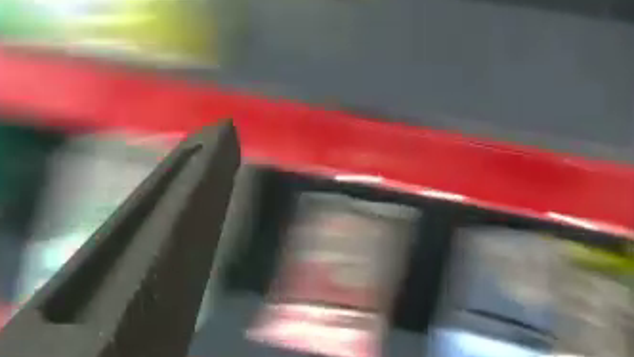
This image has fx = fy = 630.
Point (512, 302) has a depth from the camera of 69.1 cm.
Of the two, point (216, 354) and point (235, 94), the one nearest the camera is point (235, 94).
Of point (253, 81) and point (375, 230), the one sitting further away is point (375, 230).
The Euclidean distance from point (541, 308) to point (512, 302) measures 3.3 cm.
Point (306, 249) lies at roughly 77.4 cm from the camera.
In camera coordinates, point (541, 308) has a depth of 68.5 cm.
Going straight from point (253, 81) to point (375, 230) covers 43.6 cm.
